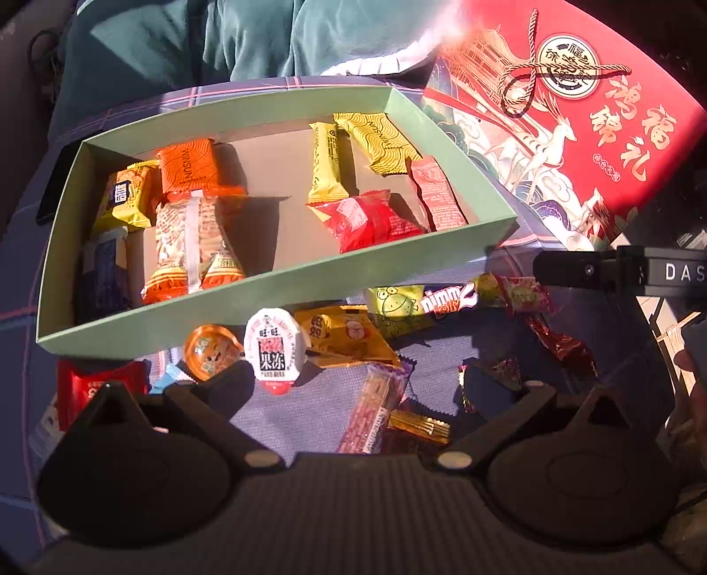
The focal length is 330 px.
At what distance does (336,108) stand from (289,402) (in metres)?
0.33

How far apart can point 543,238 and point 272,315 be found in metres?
0.32

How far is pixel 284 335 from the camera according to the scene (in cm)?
19.4

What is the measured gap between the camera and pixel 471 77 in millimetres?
336

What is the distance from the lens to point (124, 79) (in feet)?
1.17

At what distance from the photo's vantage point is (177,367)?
197mm

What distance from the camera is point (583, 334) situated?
0.905 feet

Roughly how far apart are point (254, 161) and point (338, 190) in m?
0.11

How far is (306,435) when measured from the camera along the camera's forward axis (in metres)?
0.20

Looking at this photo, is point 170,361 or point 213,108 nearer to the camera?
point 170,361

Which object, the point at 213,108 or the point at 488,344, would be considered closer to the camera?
the point at 488,344

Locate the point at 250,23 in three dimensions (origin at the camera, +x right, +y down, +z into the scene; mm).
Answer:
(-189, -460, 422)

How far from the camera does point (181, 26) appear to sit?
38.8 centimetres

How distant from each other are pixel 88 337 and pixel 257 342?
0.12 m

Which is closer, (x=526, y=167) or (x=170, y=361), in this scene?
(x=170, y=361)

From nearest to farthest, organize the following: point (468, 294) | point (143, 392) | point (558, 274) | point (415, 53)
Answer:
point (558, 274) < point (143, 392) < point (468, 294) < point (415, 53)

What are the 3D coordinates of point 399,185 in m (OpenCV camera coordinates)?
(0.044, -0.104, 0.335)

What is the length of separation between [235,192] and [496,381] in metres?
0.23

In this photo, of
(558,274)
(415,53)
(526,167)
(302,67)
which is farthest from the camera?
(302,67)

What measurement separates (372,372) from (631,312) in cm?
35.4

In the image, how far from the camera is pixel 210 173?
272 mm

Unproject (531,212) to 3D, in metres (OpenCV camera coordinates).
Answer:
(0.219, -0.091, 0.368)

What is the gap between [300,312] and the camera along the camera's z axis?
230 mm
